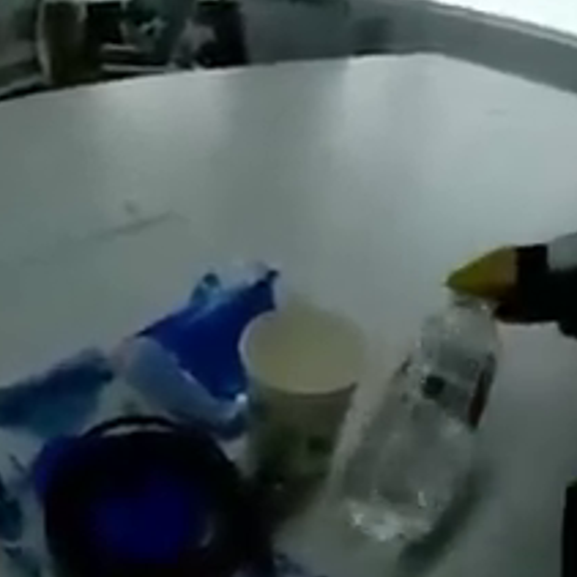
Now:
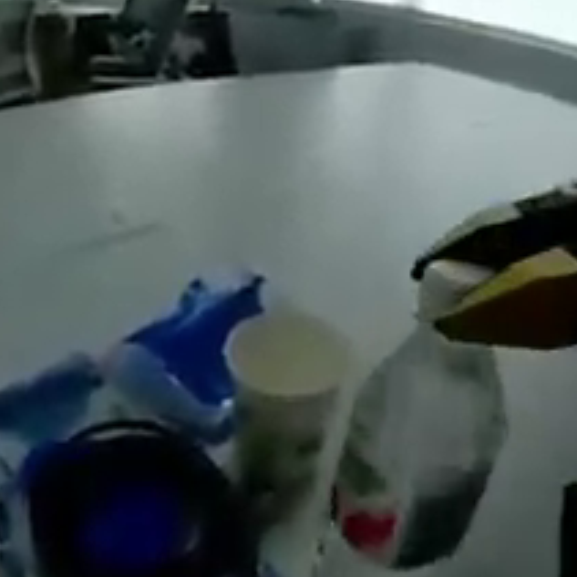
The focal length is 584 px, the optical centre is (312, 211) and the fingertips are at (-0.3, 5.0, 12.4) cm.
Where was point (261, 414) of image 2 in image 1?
[276, 410]
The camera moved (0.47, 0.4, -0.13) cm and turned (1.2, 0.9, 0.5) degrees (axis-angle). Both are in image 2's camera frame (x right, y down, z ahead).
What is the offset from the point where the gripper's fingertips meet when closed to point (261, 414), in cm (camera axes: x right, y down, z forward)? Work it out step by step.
Same point in image 1: (276, 410)
Lens distortion: too large to triangulate
Depth by eye: about 29.0 cm
Right of the camera: about -2.6 cm
Down from the camera: about 10.6 cm
Offset = (right, down, depth) - fingertips = (-2.6, 10.6, 29.0) - (-0.3, 5.0, 12.4) = (-2.3, 5.6, 16.6) cm
Between the fingers? no
